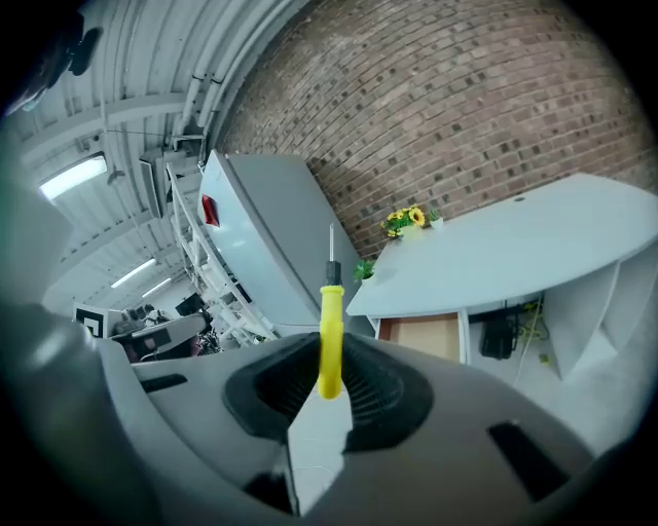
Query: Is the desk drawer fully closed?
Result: No, it is open.
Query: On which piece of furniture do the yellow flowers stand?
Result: On the white desk
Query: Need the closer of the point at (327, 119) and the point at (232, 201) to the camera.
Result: point at (232, 201)
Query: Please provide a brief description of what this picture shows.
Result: A fisheye view shows a gripper holding a yellow-handled tool in a workshop-like room with a brick wall, a white desk with an open drawer, and a large pale cabinet.
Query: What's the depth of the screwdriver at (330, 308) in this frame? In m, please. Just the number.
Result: 0.108
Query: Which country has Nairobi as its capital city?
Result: Kenya
